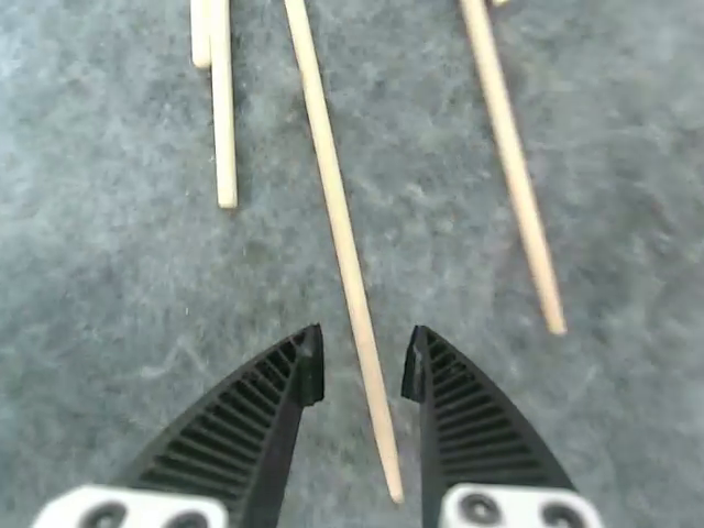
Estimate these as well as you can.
Question: Need depth of the spot at (x=549, y=140) from the camera. I need it in centimetres.
Answer: 15.5 centimeters.

Question: What's the depth of the spot at (x=630, y=98) in this frame? I need it in centimetres.
Answer: 15.5 centimeters.

Question: At what distance from the camera does the spot at (x=248, y=188) appear? I need it in centimetres.
Answer: 15.5 centimeters.

